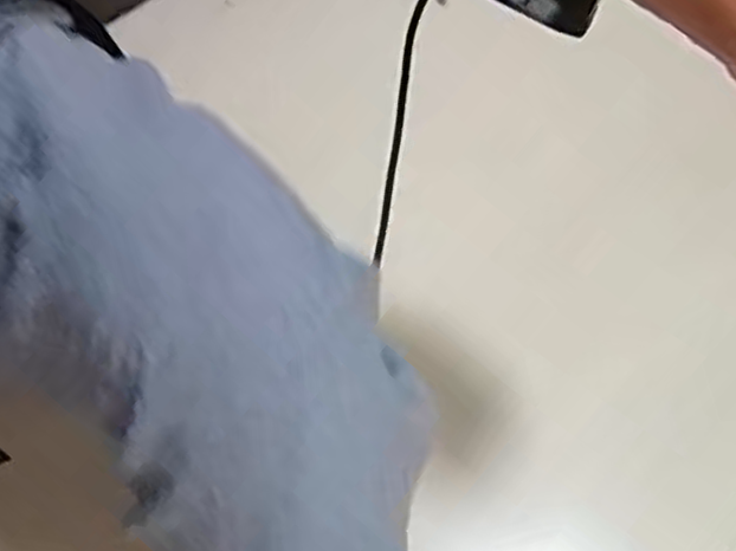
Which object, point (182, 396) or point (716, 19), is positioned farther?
point (716, 19)

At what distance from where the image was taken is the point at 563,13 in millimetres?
419

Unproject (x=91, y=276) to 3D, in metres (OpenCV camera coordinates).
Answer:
(-0.098, 0.000, 0.276)

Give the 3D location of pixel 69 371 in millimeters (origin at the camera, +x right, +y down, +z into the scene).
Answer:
(-121, 39, 316)

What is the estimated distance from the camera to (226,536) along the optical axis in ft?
1.05

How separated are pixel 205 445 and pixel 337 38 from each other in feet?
2.38

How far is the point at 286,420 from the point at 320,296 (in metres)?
0.05

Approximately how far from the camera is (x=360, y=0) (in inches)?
36.06

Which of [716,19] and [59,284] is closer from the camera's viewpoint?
[59,284]

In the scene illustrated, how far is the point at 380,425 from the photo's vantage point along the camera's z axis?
316 millimetres

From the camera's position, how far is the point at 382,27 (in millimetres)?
919

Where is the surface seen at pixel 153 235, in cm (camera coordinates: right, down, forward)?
(-7.3, -1.3, 26.6)

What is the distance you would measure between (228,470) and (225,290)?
0.243ft

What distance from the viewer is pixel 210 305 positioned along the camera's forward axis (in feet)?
0.87

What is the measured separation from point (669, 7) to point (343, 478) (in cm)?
25.1

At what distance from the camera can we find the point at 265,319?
27.4 centimetres

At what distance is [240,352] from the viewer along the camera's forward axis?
0.903ft

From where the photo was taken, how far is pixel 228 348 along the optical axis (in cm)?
27.3

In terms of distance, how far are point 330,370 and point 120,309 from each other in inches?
3.07
